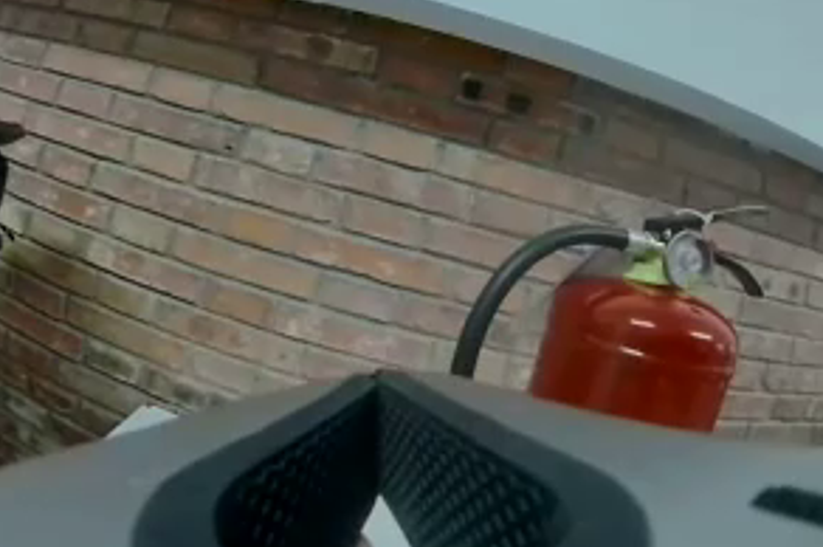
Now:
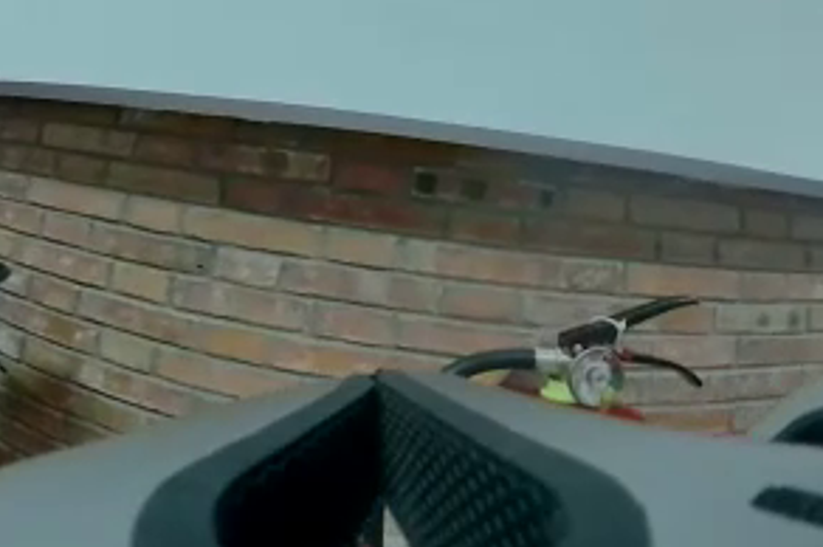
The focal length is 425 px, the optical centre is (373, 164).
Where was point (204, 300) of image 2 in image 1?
[230, 182]
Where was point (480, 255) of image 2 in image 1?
[517, 169]
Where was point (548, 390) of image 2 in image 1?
[634, 273]
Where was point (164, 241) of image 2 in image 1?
[192, 118]
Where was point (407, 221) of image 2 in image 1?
[448, 125]
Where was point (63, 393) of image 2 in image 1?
[68, 271]
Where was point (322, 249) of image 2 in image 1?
[359, 142]
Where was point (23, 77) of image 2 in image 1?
out of view
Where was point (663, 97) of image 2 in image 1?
[721, 41]
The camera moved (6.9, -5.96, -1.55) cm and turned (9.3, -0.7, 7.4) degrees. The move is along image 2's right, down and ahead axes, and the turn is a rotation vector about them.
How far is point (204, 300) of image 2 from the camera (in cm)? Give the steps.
Same point in image 1: (230, 182)
Lens distortion: too large to triangulate
Estimated depth ≈ 63.5 cm
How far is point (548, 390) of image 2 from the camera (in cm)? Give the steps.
Same point in image 1: (634, 273)
Lens distortion: too large to triangulate
Estimated depth ≈ 24.6 cm
